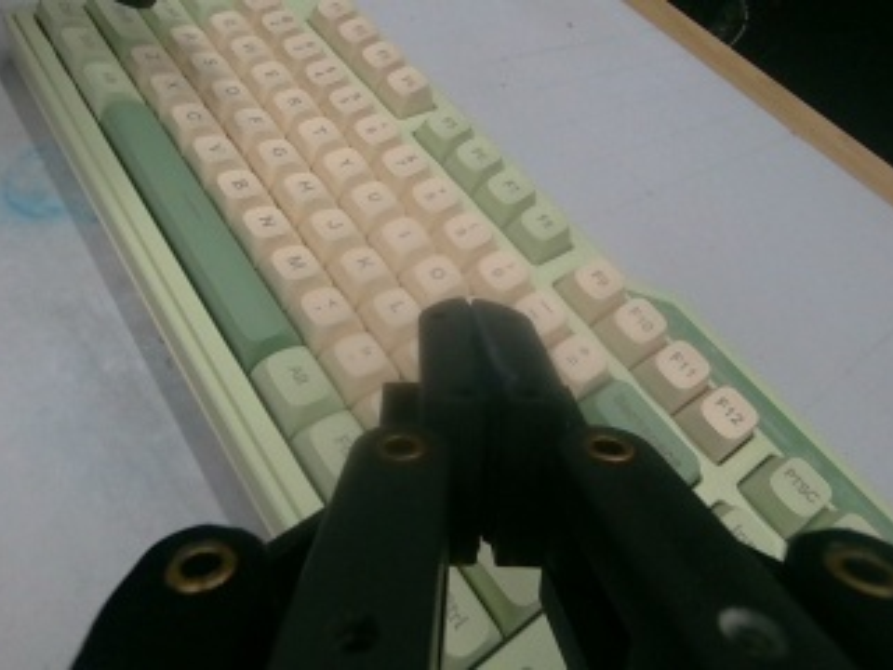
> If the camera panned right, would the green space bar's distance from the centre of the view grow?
yes
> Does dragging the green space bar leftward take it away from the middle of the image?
yes
